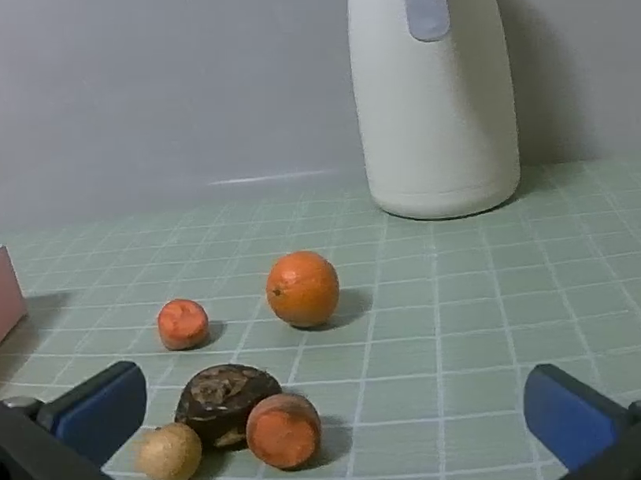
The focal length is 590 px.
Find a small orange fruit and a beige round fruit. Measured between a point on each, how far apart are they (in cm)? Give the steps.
Small orange fruit: at (301, 286), depth ~ 31.8 cm
Beige round fruit: at (169, 453), depth ~ 21.7 cm
Offset in the image plane ~ 7.6 cm
Depth offset = 31.8 - 21.7 = 10.1 cm
Straight-line distance = sqrt(offset in the image plane**2 + depth offset**2) = sqrt(7.6**2 + 10.1**2) = 12.6 cm
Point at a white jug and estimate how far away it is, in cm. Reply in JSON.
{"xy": [431, 84], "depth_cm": 41.4}
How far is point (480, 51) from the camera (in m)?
0.412
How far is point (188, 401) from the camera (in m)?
0.245
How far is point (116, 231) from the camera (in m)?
0.575
